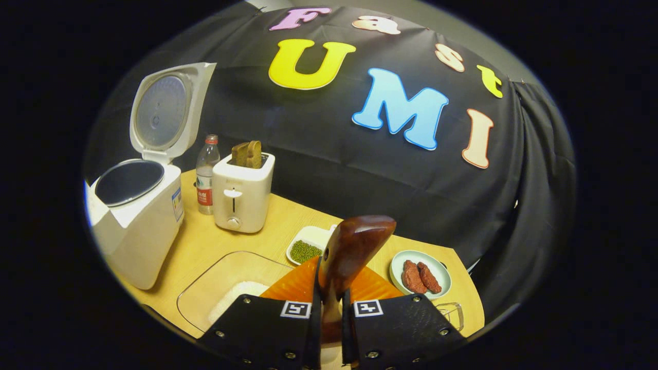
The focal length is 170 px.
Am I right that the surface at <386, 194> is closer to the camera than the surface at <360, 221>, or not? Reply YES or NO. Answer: NO
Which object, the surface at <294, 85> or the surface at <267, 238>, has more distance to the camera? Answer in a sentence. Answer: Between the surface at <294, 85> and the surface at <267, 238>, the greater distance from the camera belongs to the surface at <294, 85>.
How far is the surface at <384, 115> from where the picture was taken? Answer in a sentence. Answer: Relative to the camera, the surface at <384, 115> sits at a depth of 20.9 inches.
